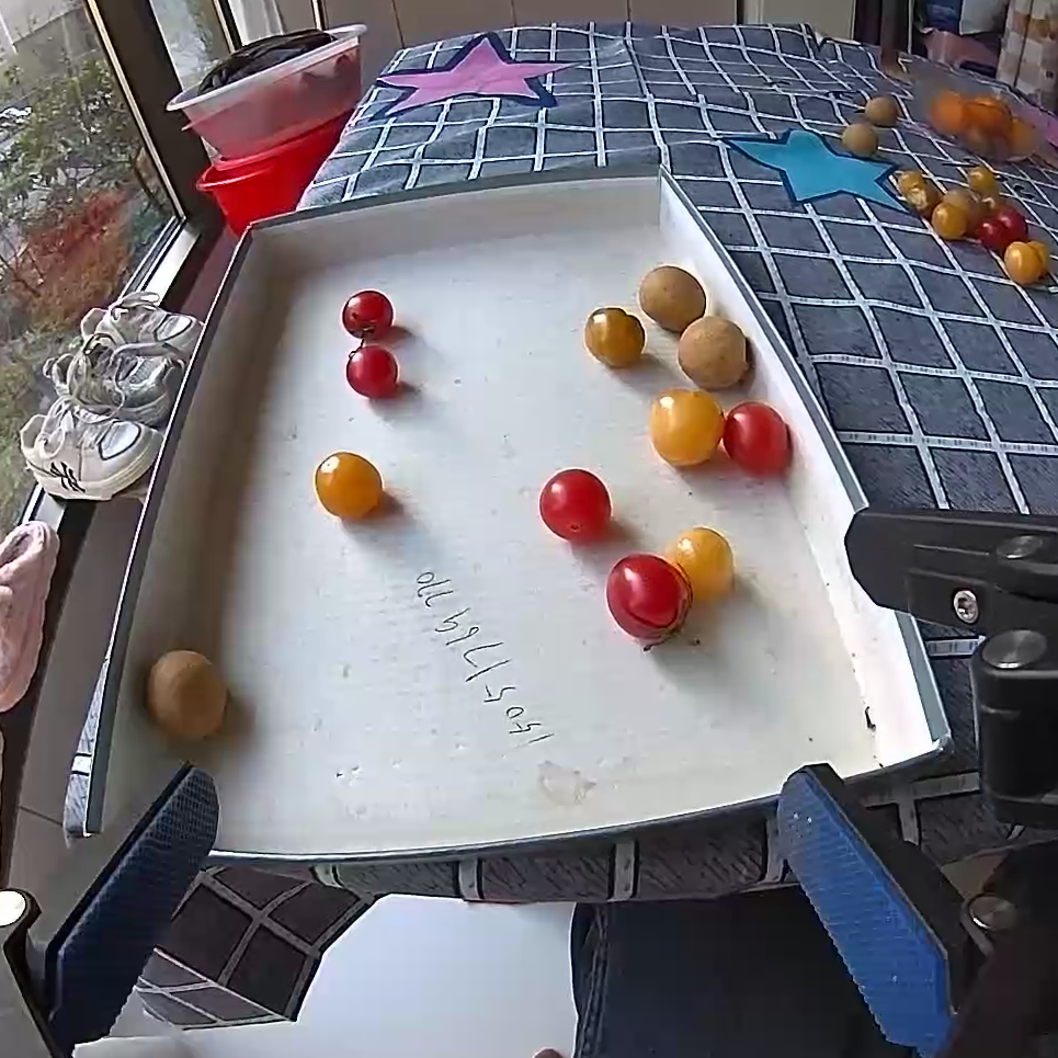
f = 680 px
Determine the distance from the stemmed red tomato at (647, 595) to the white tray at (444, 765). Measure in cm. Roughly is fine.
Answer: 7 cm
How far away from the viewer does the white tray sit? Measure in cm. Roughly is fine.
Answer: 17 cm
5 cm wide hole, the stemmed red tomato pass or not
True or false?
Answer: true
